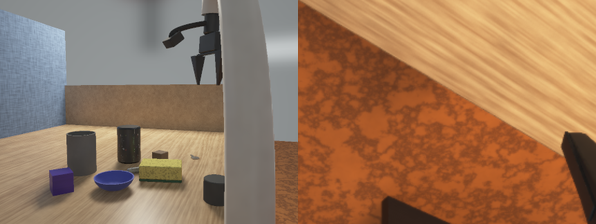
the depth at point column 418, row 12?
a. 1.505 m
b. 0.380 m
c. 0.756 m
=> b.
How much is the distance from point column 311, row 188 to point column 586, row 64?
a. 2.249 m
b. 1.327 m
=> b.
Compare the depth of point column 311, row 188 and point column 586, row 64. Which is farther?
a. point column 586, row 64
b. point column 311, row 188
=> b.
How long would a straight line from point column 481, row 42 to point column 418, row 12 be?
a. 0.108 m
b. 0.020 m
c. 0.035 m
d. 0.061 m
=> d.
Need depth of point column 481, row 42 from the camera.
a. 0.256 m
b. 0.405 m
=> b.
i need the depth for point column 573, row 64
a. 0.154 m
b. 0.432 m
c. 0.258 m
d. 0.092 m
=> b.
